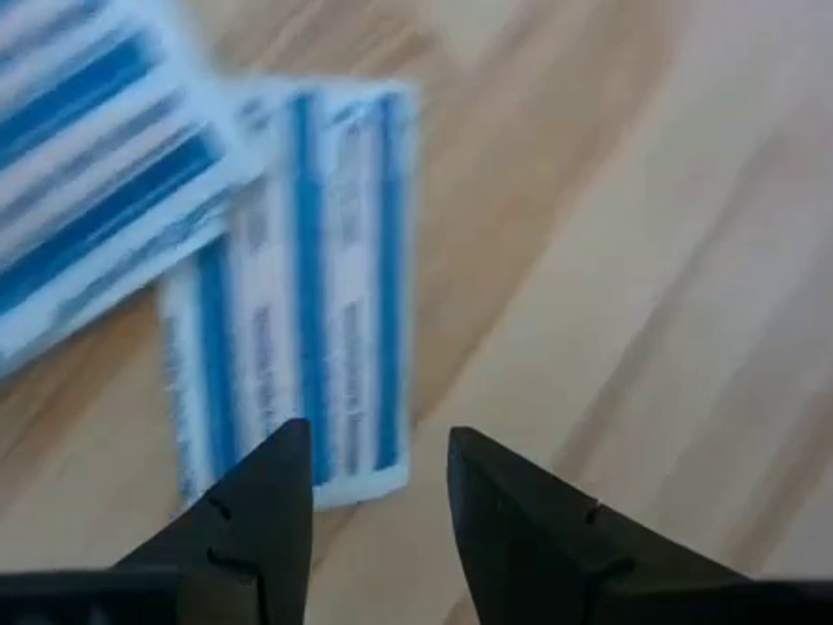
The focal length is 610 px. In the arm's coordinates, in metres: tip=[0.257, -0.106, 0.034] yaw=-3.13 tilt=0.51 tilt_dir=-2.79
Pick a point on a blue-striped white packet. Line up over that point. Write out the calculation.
Blue-striped white packet: pixel (286, 300)
Where the gripper would land: (325, 414)
Gap right in the image ≈ -0.009 m
Gap up in the image ≈ 0.024 m
Image right, in the arm's axes = (cos(yaw), sin(yaw)) = (cos(-3.13), sin(-3.13)) = (-1.000, -0.012)
Image up, in the arm's axes = (-sin(yaw), cos(yaw)) = (0.012, -1.000)
Move = gap right × image right + gap up × image up = -0.009 × (-1.000, -0.012) + 0.024 × (0.012, -1.000) = (0.009, -0.024) m
Goal = tip + move = (0.257, -0.106) + (0.009, -0.024) = (0.266, -0.130) m
Length of the move = √(0.009² + (-0.024)²) = 0.026 m
Lined up before the move (within 0.02 m)? 0.026 ≥ 0.02, so no
